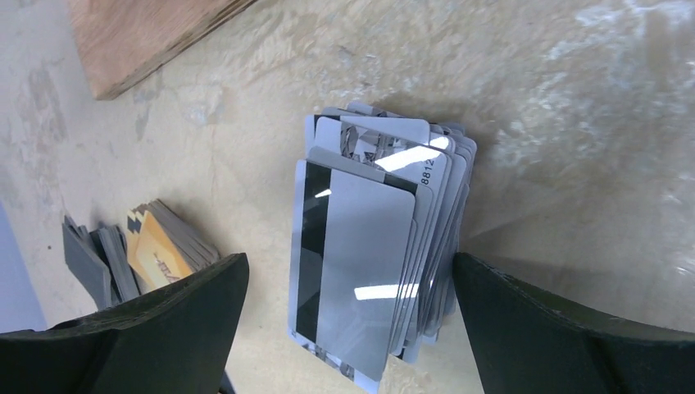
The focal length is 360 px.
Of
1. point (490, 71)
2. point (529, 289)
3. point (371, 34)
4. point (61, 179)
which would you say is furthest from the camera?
point (61, 179)

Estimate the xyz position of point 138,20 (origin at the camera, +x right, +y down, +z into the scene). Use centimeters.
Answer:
(-13.6, -11.5, 22.2)

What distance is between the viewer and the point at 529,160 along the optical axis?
0.420 ft

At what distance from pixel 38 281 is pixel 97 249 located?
1.221 feet

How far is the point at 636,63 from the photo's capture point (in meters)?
0.10

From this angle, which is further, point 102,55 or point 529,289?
point 102,55

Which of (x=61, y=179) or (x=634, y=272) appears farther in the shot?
(x=61, y=179)

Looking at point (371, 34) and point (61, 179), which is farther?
point (61, 179)

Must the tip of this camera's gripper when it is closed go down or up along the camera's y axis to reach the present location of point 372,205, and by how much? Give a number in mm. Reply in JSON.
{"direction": "up", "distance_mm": 25}

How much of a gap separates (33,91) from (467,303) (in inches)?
19.91

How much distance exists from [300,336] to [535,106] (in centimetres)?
13.9

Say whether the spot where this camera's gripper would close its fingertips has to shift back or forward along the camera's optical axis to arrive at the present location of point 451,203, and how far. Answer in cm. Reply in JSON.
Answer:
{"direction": "back", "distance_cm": 2.4}

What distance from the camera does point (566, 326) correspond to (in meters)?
0.07

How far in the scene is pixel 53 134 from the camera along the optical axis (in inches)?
15.30

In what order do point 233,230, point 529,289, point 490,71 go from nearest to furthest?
point 529,289 < point 490,71 < point 233,230

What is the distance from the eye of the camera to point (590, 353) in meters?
0.06

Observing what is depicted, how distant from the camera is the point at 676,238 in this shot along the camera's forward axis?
0.11 meters

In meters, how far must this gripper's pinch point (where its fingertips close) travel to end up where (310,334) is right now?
0.04

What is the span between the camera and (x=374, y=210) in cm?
13.1

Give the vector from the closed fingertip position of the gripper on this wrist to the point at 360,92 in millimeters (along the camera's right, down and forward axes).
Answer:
(5, -76, 13)

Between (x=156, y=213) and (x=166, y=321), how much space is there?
196mm

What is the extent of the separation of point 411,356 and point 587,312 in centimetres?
8.1

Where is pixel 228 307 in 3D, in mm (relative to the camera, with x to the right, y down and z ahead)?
(-43, 36, 122)

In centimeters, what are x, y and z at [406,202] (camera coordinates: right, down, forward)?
(1.8, 0.0, 12.3)

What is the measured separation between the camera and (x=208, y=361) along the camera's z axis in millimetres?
106

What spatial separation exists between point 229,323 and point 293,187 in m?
0.09

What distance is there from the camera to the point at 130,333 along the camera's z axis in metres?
0.07
